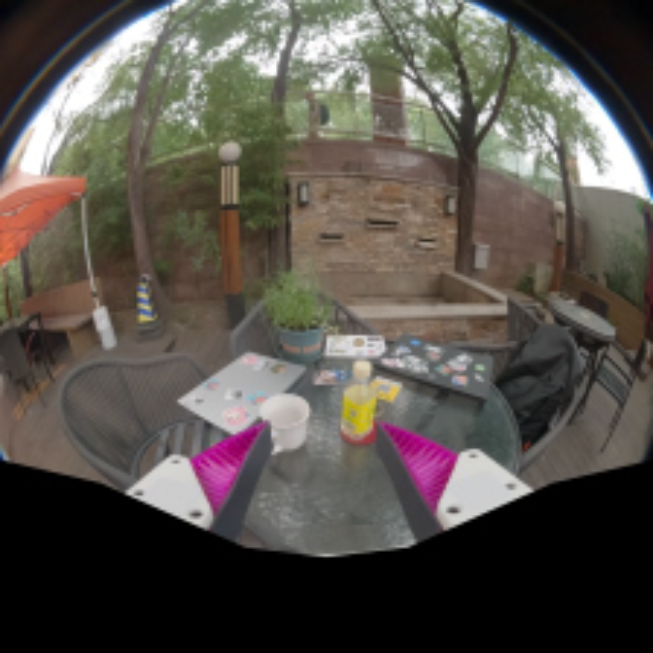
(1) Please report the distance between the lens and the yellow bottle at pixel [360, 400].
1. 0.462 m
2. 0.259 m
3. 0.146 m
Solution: 1
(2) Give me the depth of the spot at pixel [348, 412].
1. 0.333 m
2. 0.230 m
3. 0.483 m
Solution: 3
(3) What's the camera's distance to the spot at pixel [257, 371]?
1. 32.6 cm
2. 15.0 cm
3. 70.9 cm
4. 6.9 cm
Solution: 3
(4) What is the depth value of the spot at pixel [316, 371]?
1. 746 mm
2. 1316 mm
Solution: 1
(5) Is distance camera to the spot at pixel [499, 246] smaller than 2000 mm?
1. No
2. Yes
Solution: 1
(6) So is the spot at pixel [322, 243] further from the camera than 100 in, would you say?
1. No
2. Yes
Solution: 2
